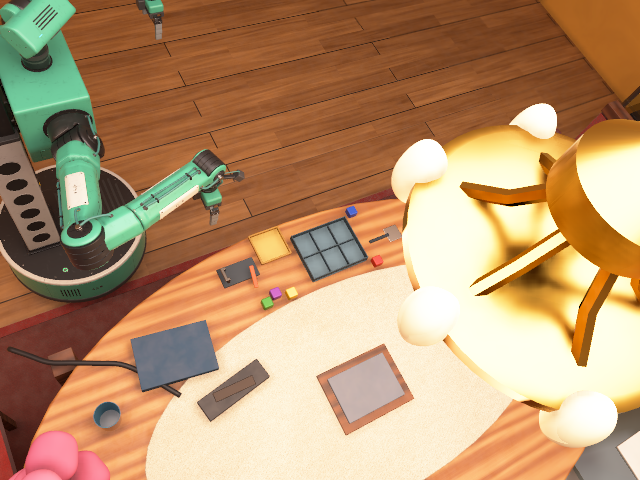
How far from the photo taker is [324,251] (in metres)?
2.01

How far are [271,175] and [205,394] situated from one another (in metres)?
1.52

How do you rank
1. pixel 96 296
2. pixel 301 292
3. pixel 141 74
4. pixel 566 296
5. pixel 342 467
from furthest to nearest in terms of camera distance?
1. pixel 141 74
2. pixel 96 296
3. pixel 301 292
4. pixel 342 467
5. pixel 566 296

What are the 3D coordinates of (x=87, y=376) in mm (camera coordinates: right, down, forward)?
(-679, 398, 1662)

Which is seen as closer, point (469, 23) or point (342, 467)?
point (342, 467)

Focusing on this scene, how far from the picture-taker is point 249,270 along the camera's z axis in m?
1.91

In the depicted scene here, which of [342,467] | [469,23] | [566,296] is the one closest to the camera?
[566,296]

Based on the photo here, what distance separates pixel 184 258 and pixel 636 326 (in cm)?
220.0

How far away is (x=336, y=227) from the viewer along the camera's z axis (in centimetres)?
206.4

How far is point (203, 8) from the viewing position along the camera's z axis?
3.43m

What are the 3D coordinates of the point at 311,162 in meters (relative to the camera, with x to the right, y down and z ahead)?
(-0.046, -0.420, 3.089)

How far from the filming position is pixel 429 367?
1895 mm

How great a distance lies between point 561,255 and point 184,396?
1.25 metres

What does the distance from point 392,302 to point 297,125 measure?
152.8 cm

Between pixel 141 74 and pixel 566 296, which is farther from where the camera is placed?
pixel 141 74

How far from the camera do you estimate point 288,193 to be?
2.97 metres

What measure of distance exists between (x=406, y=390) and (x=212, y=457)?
63.7 centimetres

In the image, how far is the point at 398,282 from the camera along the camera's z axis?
2.01 meters

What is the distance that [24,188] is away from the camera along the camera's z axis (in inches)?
75.08

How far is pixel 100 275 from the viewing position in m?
2.29

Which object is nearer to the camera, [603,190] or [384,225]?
[603,190]

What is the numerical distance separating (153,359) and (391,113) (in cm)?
220.8

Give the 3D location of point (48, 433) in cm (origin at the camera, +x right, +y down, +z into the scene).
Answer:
(-49.0, 34.9, 102.7)
